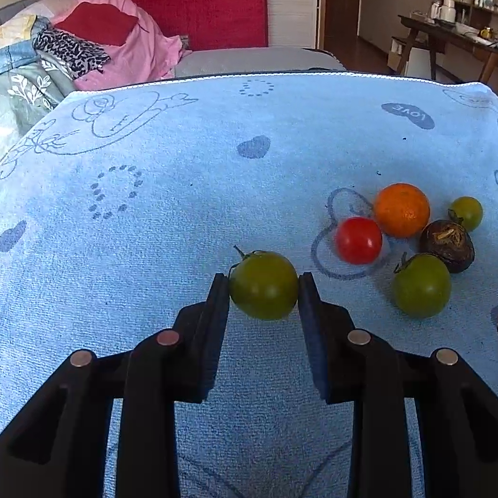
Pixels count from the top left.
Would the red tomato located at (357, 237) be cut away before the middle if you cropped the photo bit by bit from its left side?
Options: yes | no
no
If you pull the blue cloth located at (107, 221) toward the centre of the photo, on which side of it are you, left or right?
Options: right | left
right
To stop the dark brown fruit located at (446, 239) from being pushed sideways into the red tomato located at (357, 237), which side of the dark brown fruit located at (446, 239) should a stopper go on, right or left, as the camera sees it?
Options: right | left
left
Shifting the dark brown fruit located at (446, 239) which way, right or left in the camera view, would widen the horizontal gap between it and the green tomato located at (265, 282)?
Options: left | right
right
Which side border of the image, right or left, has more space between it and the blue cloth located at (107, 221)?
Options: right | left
right
